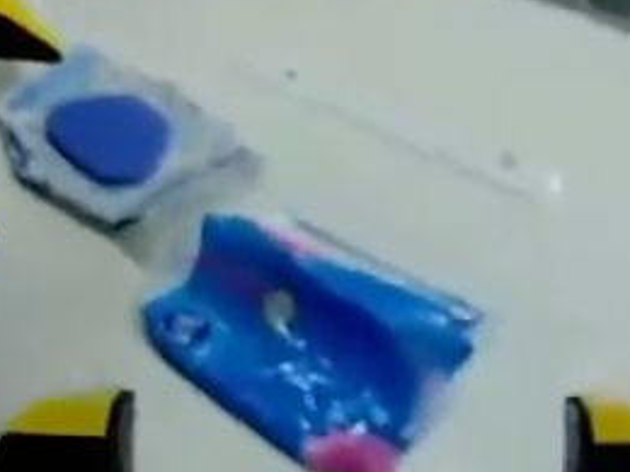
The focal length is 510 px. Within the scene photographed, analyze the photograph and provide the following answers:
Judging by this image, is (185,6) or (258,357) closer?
(258,357)

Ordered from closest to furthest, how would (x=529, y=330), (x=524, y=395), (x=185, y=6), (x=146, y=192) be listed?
(x=524, y=395) < (x=529, y=330) < (x=146, y=192) < (x=185, y=6)

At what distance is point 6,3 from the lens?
6.73 inches

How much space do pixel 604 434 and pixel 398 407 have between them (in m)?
0.11

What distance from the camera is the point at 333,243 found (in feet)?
0.92

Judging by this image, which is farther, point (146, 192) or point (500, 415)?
point (146, 192)

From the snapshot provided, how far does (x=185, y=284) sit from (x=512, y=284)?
171 millimetres

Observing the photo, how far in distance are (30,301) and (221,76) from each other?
26.6 cm

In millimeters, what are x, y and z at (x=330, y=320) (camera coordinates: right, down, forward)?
(6, 36, 216)

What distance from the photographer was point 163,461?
0.18m

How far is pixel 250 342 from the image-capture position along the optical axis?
219 mm

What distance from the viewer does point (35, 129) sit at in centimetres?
32.7

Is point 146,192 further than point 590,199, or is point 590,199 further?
point 590,199

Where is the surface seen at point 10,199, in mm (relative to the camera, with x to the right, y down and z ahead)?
(-192, -17, 283)

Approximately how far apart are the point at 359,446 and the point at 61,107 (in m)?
0.31

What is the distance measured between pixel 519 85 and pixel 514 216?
0.703 ft

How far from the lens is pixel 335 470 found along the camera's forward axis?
0.597ft

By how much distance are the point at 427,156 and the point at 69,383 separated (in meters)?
0.27

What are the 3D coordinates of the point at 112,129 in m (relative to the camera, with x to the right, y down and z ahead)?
(-0.138, -0.069, 0.325)

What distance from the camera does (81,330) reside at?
0.22 m

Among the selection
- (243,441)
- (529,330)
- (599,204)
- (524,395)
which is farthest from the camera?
(599,204)

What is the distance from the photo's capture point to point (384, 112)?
1.294ft

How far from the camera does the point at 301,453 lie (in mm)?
186
